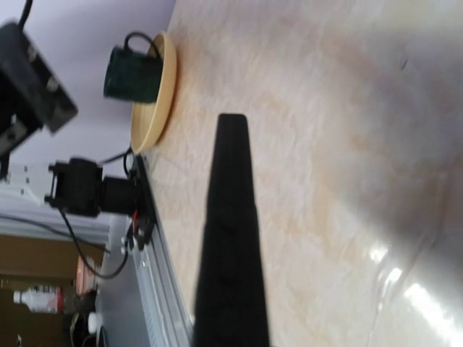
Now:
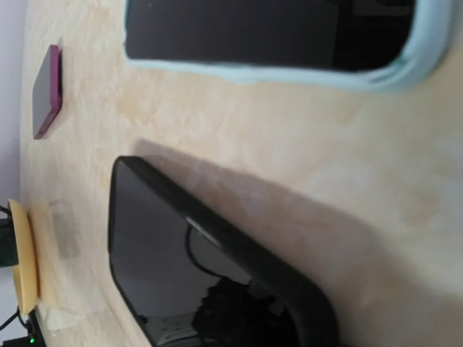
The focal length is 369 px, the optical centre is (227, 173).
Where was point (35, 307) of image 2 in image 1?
[146, 155]
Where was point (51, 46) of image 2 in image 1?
out of view
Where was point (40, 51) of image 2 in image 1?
out of view
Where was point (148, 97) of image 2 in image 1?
out of view
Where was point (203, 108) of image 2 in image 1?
out of view
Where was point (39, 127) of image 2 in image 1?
out of view
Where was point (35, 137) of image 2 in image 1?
out of view
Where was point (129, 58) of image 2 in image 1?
out of view
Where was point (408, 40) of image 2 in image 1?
out of view
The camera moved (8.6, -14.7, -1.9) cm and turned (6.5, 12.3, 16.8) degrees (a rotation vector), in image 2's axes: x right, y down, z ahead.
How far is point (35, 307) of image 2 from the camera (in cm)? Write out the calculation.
Same point in image 1: (146, 155)
Lens distortion: too large to triangulate
Depth: about 61.4 cm
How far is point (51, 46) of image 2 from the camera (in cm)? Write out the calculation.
Same point in image 1: out of view, so can't triangulate
Depth: about 33.0 cm
